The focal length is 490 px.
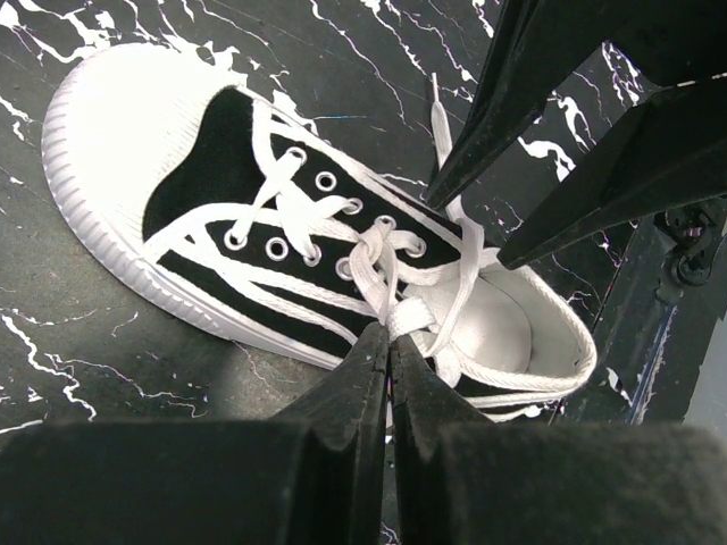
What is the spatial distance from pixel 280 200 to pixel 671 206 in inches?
5.20

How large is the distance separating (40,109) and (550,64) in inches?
7.76

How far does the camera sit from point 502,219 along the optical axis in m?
0.303

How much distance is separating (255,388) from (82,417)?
68mm

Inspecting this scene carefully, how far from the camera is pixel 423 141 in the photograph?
0.928 ft

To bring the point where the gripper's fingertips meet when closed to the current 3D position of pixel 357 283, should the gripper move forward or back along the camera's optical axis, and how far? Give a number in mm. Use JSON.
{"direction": "forward", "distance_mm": 23}

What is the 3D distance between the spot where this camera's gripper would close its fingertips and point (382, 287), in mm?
27

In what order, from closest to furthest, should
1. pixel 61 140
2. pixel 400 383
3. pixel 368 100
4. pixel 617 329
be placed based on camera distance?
pixel 400 383 < pixel 61 140 < pixel 368 100 < pixel 617 329

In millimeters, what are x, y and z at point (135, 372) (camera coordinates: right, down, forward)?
(-95, 42, 210)

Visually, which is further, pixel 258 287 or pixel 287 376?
pixel 287 376

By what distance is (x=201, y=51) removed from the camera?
0.234m

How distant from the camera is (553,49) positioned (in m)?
0.110

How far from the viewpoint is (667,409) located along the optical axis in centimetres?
35.4

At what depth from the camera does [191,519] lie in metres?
0.030

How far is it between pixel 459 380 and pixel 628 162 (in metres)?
0.105

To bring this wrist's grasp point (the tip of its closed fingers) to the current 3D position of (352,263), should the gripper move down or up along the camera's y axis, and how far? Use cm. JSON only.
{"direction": "up", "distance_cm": 2.2}

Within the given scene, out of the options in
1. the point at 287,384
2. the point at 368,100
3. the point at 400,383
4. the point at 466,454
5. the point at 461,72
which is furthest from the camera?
the point at 461,72

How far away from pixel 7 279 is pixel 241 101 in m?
0.113

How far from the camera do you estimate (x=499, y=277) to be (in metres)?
0.230

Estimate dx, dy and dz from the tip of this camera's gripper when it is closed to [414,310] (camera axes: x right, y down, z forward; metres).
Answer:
(0.009, -0.007, 0.008)

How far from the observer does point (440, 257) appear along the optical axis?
0.621 feet

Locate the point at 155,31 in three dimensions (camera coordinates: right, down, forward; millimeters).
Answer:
(-93, -108, 226)

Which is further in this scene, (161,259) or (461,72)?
(461,72)

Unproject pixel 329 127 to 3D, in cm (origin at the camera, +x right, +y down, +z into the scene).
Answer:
(-1.7, -7.5, 25.8)

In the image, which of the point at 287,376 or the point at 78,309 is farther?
the point at 287,376

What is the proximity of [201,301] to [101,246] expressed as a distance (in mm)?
41

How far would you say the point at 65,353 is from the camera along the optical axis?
0.657 feet
